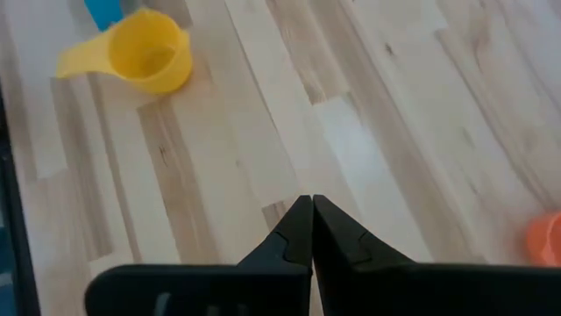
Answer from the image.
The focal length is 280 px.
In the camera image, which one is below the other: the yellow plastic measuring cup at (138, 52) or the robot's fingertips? The robot's fingertips.
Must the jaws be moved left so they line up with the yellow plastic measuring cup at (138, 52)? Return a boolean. True
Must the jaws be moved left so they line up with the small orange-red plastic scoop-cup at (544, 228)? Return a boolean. False
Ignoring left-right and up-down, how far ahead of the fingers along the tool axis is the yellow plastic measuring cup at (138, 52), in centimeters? 23.0 centimeters.
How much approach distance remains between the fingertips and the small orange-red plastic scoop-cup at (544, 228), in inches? 4.5 inches.
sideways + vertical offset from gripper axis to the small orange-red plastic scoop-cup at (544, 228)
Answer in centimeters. 22.0 centimeters to the right, then 8.8 centimeters down.
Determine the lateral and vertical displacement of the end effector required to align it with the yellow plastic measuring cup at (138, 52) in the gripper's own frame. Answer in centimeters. 17.0 centimeters to the left, then 5.8 centimeters up.
